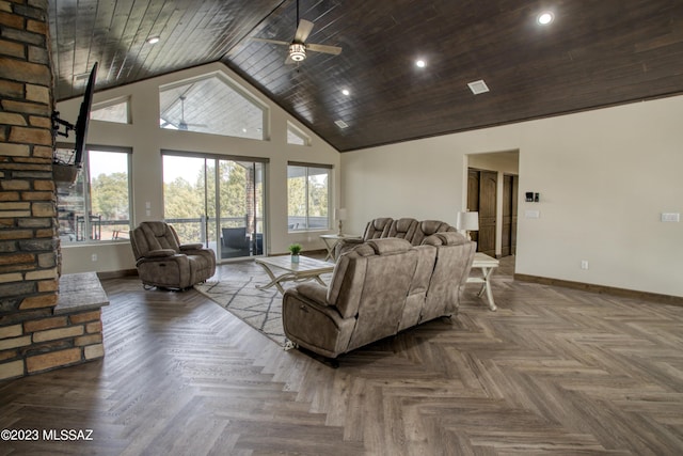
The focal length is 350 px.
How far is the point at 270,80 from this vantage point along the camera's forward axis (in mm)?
7309

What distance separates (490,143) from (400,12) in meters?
2.92

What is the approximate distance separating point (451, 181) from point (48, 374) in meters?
6.52

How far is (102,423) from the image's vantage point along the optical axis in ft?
6.79

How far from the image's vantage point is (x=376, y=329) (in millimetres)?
2959

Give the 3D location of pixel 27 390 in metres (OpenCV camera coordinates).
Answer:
(-2.18, 1.13, 2.42)

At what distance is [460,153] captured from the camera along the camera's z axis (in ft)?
22.2

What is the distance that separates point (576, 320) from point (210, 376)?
12.7 feet

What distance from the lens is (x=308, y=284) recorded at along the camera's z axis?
9.81 ft

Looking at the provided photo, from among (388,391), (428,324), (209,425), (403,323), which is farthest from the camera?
(428,324)

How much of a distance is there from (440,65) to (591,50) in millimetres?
1851

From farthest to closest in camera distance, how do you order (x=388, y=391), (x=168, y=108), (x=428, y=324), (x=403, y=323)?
(x=168, y=108)
(x=428, y=324)
(x=403, y=323)
(x=388, y=391)

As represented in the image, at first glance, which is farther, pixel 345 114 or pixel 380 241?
pixel 345 114

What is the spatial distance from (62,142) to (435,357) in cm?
653

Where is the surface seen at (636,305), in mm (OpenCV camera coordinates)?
(3799, 1003, 4492)

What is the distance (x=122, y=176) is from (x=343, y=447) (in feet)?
20.7

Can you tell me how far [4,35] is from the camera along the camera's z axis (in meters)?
2.49

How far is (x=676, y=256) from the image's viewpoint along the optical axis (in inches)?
179

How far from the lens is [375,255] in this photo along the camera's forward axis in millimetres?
2656

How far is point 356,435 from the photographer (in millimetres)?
1982

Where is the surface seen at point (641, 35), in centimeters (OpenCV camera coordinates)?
(329, -210, 382)

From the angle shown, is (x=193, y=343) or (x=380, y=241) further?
(x=193, y=343)

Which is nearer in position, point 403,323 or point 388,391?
point 388,391
